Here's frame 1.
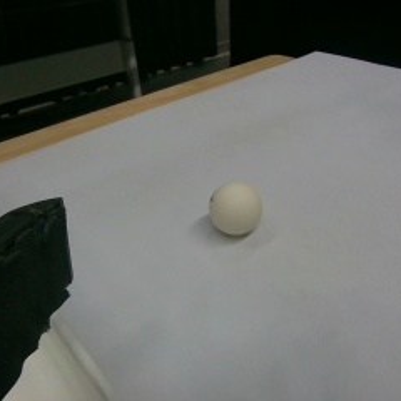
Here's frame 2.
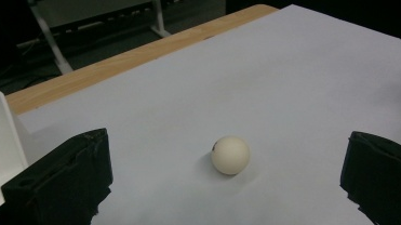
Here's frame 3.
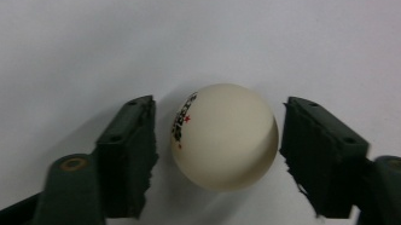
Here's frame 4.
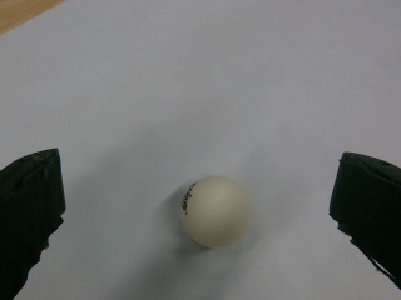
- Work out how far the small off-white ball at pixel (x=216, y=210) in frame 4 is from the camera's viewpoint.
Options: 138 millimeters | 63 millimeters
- 138 millimeters
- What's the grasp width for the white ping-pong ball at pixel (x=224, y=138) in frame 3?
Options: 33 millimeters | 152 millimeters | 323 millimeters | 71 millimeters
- 33 millimeters
